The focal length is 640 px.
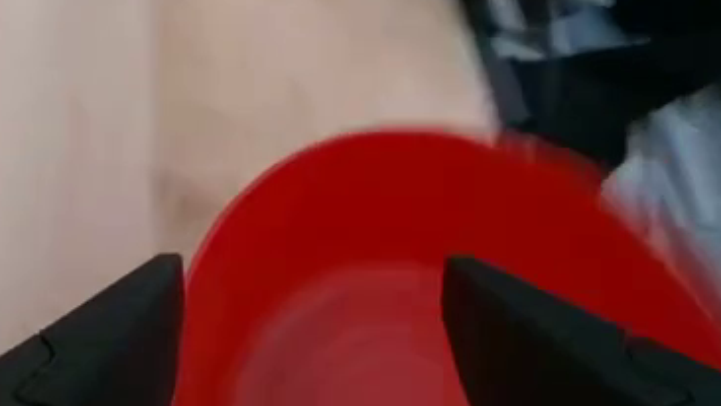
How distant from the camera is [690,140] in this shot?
0.725 metres

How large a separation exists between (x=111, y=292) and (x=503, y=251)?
0.370 ft

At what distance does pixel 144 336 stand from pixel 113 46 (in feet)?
0.421

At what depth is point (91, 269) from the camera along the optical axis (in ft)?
0.483

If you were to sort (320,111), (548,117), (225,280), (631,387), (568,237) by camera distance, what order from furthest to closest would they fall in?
(548,117) → (320,111) → (568,237) → (225,280) → (631,387)

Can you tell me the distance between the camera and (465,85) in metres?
0.288

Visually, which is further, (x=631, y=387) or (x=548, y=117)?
(x=548, y=117)

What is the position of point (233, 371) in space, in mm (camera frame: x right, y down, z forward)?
(-31, 40, 151)

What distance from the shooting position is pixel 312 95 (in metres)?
0.224

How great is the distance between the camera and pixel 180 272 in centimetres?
10.2

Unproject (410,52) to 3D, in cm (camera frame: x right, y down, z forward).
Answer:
(2.0, -6.4, 27.5)

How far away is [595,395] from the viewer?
7.1cm

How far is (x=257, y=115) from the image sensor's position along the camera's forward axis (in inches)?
8.01

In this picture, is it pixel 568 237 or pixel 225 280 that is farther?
pixel 568 237

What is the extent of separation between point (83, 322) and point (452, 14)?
27.0 centimetres

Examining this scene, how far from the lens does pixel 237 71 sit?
207mm

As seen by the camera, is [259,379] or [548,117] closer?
[259,379]

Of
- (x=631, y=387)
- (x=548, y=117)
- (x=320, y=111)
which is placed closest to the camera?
(x=631, y=387)

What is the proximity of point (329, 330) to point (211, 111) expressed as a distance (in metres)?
0.076

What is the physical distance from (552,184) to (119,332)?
0.389 feet

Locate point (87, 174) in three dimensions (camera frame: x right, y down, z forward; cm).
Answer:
(-7.1, -0.7, 15.7)

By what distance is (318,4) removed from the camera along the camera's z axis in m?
0.250

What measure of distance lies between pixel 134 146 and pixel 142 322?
103 mm
